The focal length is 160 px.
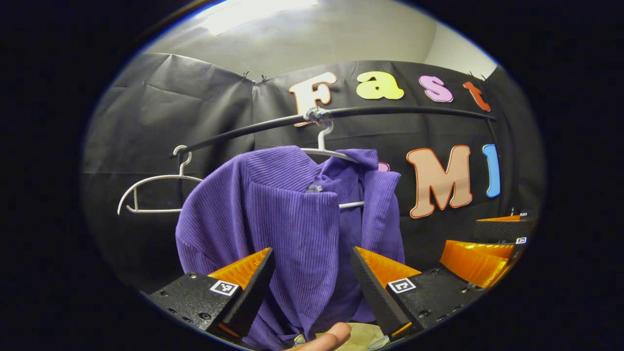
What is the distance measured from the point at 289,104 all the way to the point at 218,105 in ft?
1.175

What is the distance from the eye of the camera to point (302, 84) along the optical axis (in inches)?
26.88

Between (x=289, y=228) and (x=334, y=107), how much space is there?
2.092ft

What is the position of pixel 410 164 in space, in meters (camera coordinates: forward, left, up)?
(0.502, -0.369, 0.064)

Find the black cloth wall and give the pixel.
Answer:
[146, 127]

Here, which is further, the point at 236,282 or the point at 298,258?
the point at 298,258

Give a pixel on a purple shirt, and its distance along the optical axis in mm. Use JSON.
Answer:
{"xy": [282, 219], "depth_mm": 157}

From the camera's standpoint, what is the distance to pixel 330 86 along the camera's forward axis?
627 mm

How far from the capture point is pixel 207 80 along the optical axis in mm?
477

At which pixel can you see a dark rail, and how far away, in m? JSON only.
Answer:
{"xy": [341, 114], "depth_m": 0.234}

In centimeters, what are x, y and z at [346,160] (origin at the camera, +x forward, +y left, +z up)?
(26.4, -6.0, 3.8)

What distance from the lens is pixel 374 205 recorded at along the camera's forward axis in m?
0.205

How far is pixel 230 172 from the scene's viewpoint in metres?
0.154

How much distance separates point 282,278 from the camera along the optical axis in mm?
145

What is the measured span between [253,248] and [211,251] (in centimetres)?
4.9

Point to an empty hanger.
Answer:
[146, 195]

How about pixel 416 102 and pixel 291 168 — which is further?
pixel 416 102

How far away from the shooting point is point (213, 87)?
0.521 metres

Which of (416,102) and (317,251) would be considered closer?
(317,251)

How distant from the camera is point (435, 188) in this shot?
456 mm

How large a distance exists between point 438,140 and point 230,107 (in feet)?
3.180
